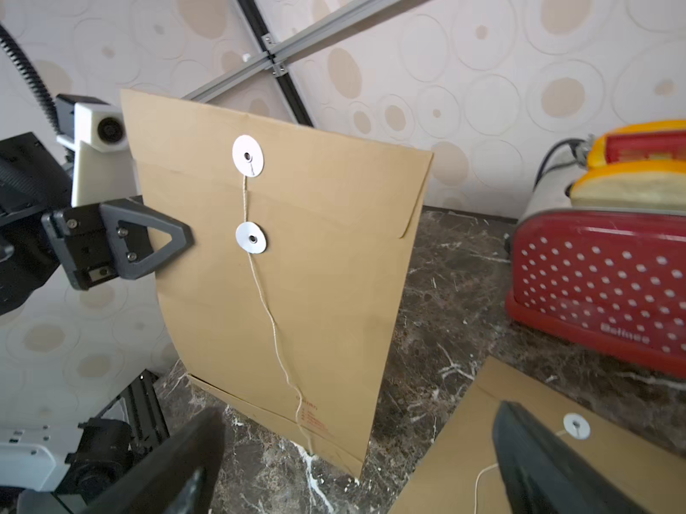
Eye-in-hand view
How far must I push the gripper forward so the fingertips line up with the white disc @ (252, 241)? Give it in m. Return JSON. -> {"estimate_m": 0.141}
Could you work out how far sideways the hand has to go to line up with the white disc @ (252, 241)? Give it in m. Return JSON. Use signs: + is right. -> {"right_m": -0.086}
